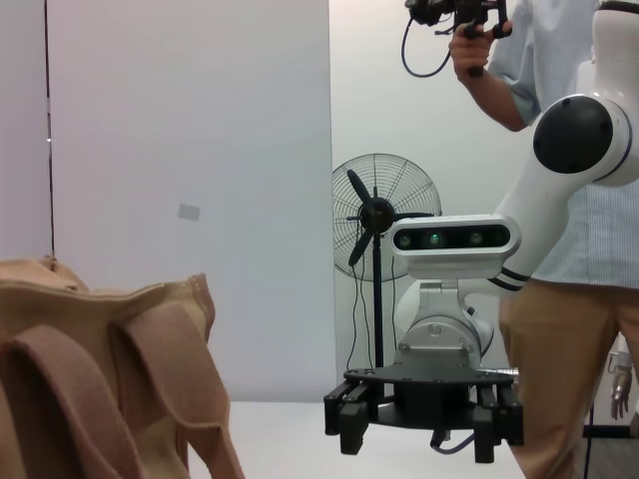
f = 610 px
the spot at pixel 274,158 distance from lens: 863 mm
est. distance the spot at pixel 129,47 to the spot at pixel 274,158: 275 mm
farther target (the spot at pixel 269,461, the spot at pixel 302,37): The spot at pixel 302,37
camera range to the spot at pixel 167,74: 889 mm
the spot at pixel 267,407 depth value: 838 mm
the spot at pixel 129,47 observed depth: 903 mm
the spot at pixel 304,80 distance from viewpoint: 862 mm
